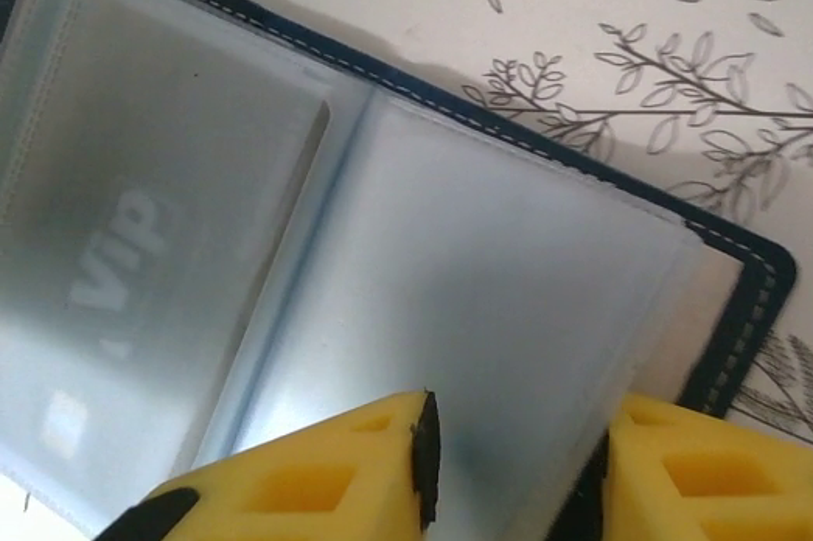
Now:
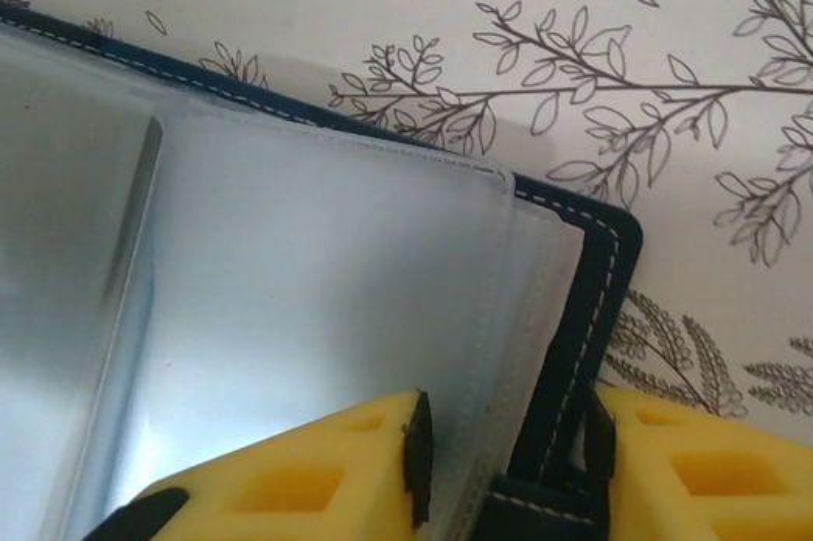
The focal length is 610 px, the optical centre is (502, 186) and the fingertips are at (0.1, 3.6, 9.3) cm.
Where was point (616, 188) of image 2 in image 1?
[730, 210]
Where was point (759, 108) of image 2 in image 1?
out of view
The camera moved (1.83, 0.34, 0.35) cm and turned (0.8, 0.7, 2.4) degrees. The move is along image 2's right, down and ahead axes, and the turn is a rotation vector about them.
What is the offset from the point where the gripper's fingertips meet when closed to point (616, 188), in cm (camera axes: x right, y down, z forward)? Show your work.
In image 1: (730, 210)
Lens distortion: small
Without the rotation = (730, 210) rotated by (-0.8, -0.7, -2.4) degrees = (723, 209)
Shift in x = 723 - 616 = 107 px
Pixels from centre = 723 - 502 = 221 px
Depth = (focal length * move right - pixels from centre * move ahead) / shift = (610 * 1.83 - 221 * 0.35) / 107 = (1116.3 - 77.35) / 107 = 1038.95 / 107 = 9.7 cm
Right of the camera = (x - centre x) * depth / focal length = (616 - 502) * 9.7 / 610 = 1.8 cm
Down from the camera = (y - centre y) * depth / focal length = (188 - 186) * 9.7 / 610 = 0.0 cm
From the fingertips = (right, down, depth) - fingertips = (1.8, 0.0, 9.7) - (0.1, 3.6, 9.3) = (1.7, -3.6, 0.4) cm
Would closing now pinch that exact spot? no
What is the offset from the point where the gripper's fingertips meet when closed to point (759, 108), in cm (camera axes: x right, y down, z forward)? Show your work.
In image 1: out of view, so can't triangulate
Depth ~ 9.2 cm
Right of the camera = (x - centre x) * depth / focal length = (759 - 502) * 9.2 / 610 = 3.9 cm
Down from the camera = (y - centre y) * depth / focal length = (108 - 186) * 9.2 / 610 = -1.2 cm
From the fingertips = (right, down, depth) - fingertips = (3.9, -1.2, 9.2) - (0.1, 3.6, 9.3) = (3.8, -4.8, -0.1) cm
Would closing now pinch that exact spot? no
